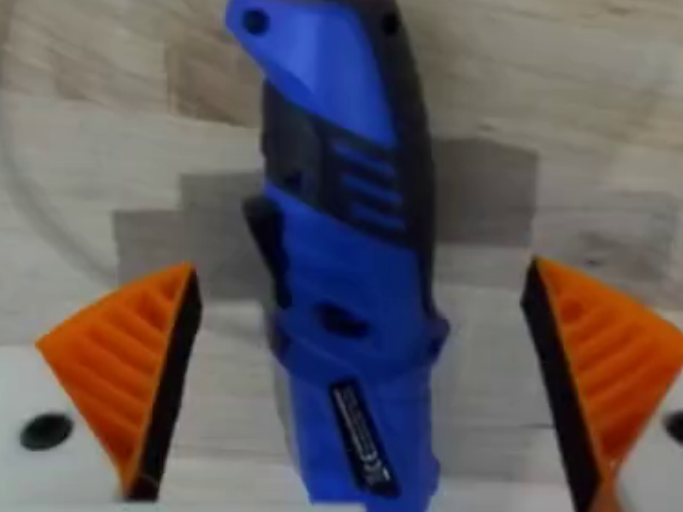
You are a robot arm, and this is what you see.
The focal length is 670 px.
Operator: is the blue screwdriver at pixel [342, 287] further away than 8.2 cm from cam
Robot: yes
Operator: is the surface at [441, 208] further away than 9 cm from cam
Robot: yes
Operator: is the surface at [298, 77] further away than 40 cm from cam
Robot: no
Operator: is the surface at [595, 114] further away than 27 cm from cam
Robot: no
Operator: is the surface at [263, 494] further away than 60 cm from cam
Robot: no
